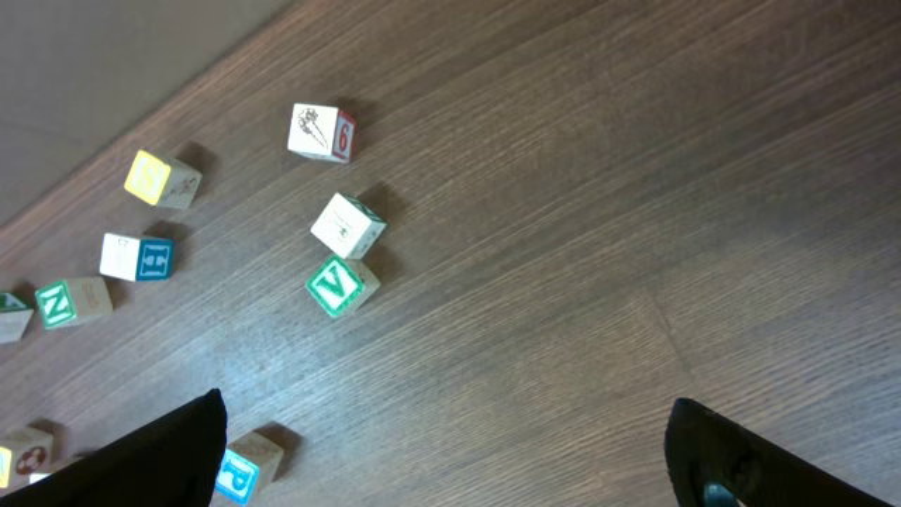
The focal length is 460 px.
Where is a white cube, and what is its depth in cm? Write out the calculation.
Location: (324, 126)
Opposite edges: (290, 127), (352, 137)
Size in the image = √((352 - 290)² + (137 - 127)²) = 63 px
Actual size ≈ 3.9 cm
Distance = focal length × actual size / size in the image = 460 × 3.9 / 63 = 28.5 cm
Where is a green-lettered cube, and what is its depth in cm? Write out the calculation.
Location: (342, 283)
Opposite edges: (323, 266), (360, 303)
Size in the image = √((360 - 323)² + (303 - 266)²) = 52 px
Actual size ≈ 3.3 cm
Distance = focal length × actual size / size in the image = 460 × 3.3 / 52 = 29.2 cm
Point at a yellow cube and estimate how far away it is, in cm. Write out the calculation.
Location: (164, 180)
Opposite edges: (153, 205), (171, 159)
Size in the image = √((171 - 153)² + (205 - 159)²) = 49 px
Actual size ≈ 3.3 cm
Distance = focal length × actual size / size in the image = 460 × 3.3 / 49 = 31.0 cm
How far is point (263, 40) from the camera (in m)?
0.324
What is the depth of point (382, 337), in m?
0.307
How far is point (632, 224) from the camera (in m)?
0.275
